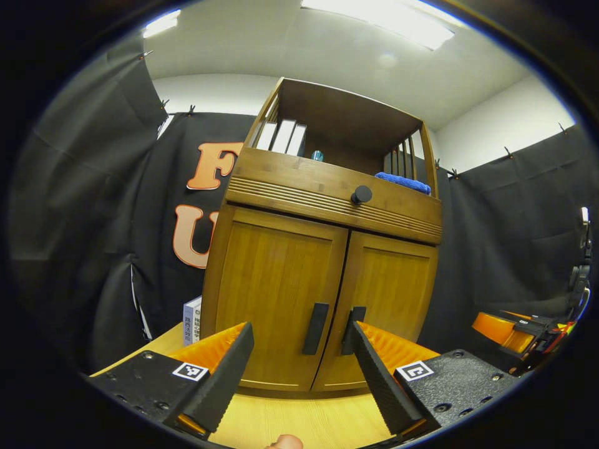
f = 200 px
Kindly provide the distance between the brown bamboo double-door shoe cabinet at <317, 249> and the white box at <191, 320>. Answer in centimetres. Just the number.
51.0
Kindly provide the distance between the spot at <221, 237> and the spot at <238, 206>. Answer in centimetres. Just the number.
8.3
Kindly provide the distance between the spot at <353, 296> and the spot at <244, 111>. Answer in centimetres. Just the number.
124.4
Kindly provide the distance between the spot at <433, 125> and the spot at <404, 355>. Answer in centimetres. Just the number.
289.8
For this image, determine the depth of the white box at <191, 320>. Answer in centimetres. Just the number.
52.2
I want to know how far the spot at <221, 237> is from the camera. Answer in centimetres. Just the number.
38.4
